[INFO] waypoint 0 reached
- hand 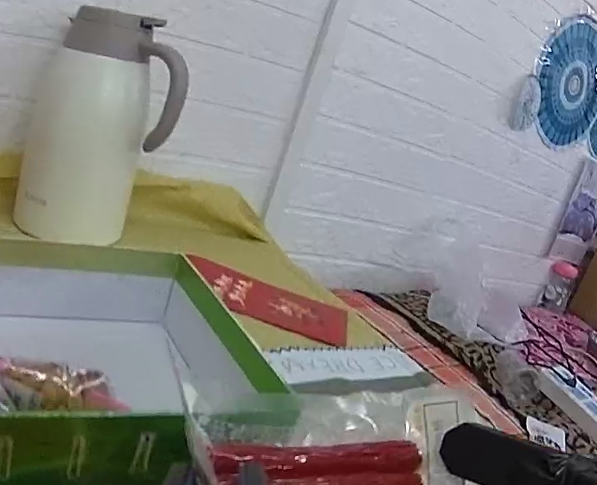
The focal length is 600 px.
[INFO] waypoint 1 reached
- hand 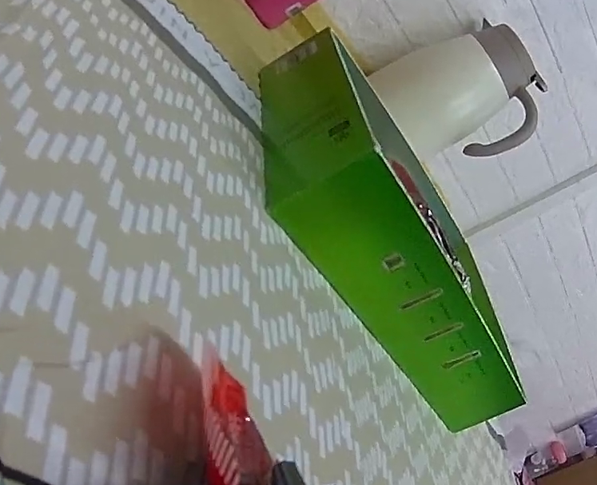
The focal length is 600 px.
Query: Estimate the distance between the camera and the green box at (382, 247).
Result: 339 mm
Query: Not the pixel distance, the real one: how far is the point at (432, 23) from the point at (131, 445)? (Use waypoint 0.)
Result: 846 mm
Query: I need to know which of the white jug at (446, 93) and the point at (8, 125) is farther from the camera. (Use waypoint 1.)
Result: the white jug at (446, 93)
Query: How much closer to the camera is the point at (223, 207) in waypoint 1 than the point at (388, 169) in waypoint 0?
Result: 720 mm
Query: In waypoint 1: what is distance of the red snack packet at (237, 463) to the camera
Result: 152 mm
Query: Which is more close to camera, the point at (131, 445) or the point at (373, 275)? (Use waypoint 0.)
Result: the point at (131, 445)
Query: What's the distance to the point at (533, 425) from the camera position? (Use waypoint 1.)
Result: 1463 mm
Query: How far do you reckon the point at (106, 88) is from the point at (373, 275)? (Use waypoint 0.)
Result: 644 mm
